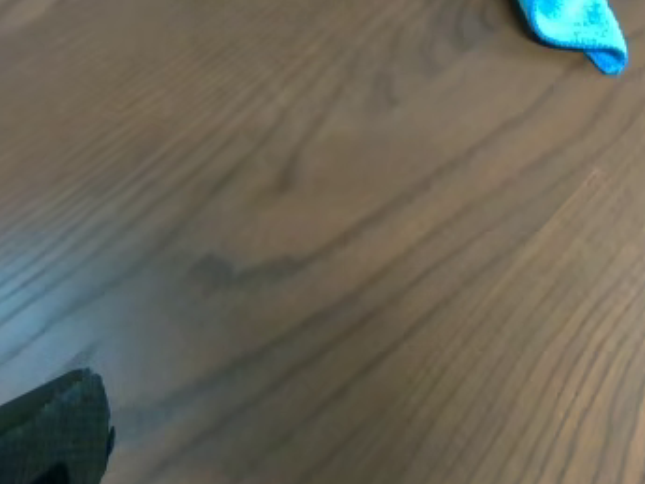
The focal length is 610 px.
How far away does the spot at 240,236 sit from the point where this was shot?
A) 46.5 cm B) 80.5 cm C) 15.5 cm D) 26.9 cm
D
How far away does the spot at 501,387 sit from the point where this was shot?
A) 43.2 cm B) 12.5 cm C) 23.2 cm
C
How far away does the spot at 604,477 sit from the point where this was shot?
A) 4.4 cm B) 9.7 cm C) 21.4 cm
C
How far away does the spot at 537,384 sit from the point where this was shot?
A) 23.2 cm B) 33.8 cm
A
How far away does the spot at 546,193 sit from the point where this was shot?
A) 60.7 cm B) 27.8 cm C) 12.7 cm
B
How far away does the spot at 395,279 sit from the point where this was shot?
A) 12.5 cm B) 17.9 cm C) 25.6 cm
C
